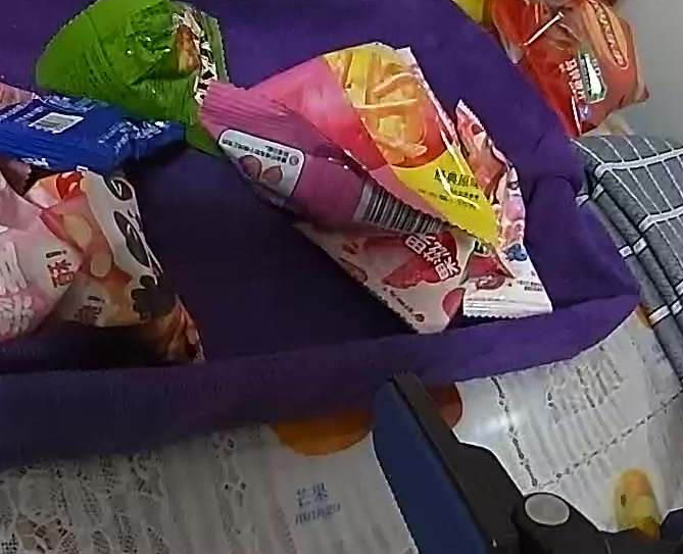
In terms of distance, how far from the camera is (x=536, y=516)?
0.268ft

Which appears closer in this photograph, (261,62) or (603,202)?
(261,62)

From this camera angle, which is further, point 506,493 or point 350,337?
point 350,337

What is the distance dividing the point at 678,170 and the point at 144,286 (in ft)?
1.479

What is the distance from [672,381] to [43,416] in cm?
33.3

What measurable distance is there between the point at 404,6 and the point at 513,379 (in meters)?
0.218

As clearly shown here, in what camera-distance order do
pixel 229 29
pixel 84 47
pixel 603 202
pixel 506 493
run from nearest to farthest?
1. pixel 506 493
2. pixel 84 47
3. pixel 229 29
4. pixel 603 202

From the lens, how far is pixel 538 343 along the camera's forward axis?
0.241 m

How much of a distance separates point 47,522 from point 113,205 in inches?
3.46

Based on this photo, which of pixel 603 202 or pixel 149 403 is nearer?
pixel 149 403

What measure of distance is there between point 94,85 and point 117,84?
1.1 centimetres

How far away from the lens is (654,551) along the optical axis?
0.080 meters

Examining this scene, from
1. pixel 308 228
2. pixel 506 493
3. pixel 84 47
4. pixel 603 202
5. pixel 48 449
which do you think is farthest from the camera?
pixel 603 202

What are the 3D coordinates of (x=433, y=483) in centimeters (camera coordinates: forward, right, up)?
(9.4, 1.5, -3.2)

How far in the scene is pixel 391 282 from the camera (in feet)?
0.778

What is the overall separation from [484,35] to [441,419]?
0.306 metres

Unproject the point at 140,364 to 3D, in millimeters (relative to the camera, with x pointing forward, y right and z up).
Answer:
(163, -54, -24)

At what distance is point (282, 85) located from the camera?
0.673 feet

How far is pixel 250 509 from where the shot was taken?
178mm

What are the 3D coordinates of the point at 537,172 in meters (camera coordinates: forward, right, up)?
(0.305, 0.101, 0.050)

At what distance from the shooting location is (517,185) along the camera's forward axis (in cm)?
30.3

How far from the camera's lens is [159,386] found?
0.148m

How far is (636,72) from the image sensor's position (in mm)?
493
